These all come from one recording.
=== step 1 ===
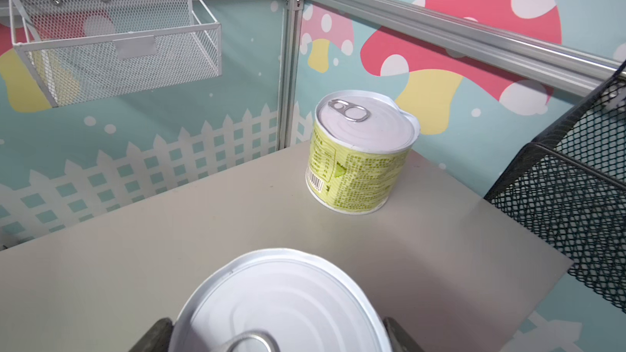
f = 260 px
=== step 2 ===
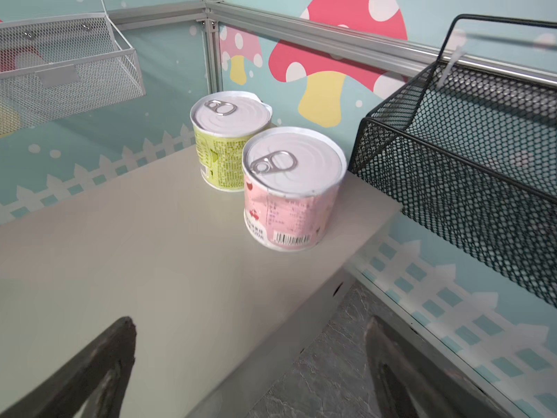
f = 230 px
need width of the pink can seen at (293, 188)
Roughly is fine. Approx. 65 millimetres
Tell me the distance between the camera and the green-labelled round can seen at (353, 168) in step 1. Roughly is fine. Approx. 178 millimetres
